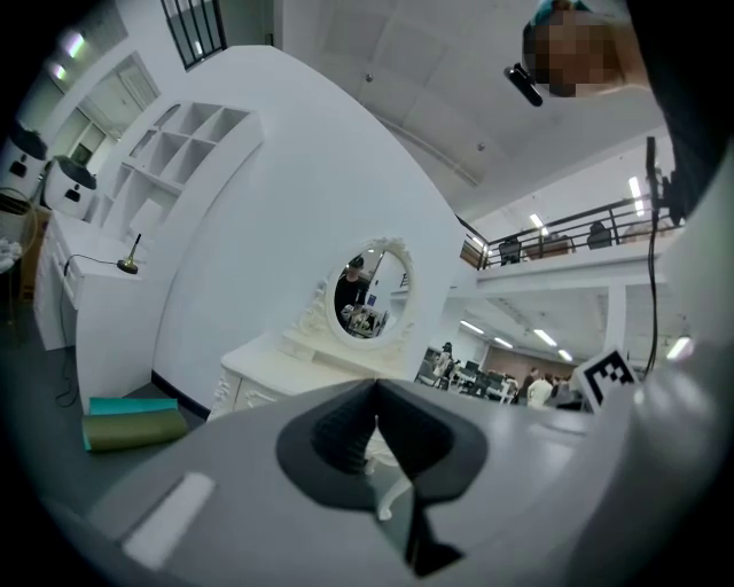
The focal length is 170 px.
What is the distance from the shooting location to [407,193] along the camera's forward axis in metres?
1.103

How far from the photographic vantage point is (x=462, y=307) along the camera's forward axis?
458.6 centimetres

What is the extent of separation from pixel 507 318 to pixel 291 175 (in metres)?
4.954

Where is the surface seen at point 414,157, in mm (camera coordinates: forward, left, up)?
(4037, -1276, 3858)

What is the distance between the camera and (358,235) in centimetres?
99.9

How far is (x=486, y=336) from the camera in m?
5.191

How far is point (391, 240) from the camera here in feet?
3.291

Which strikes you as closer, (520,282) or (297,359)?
(297,359)

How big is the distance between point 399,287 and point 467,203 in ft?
16.568

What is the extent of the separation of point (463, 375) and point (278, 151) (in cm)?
634.2

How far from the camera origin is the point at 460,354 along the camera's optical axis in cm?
514.7

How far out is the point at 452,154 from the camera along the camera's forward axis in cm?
371.1

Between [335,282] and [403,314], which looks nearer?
[335,282]

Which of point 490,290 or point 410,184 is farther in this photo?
point 490,290

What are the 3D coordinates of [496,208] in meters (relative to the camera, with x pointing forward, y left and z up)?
(3.527, -3.198, 2.190)

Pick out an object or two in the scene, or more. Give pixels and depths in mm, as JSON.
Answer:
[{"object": "dressing table", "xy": [270, 369], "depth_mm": 556}]

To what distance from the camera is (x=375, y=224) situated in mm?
1030

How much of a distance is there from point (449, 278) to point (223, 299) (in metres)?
1.442
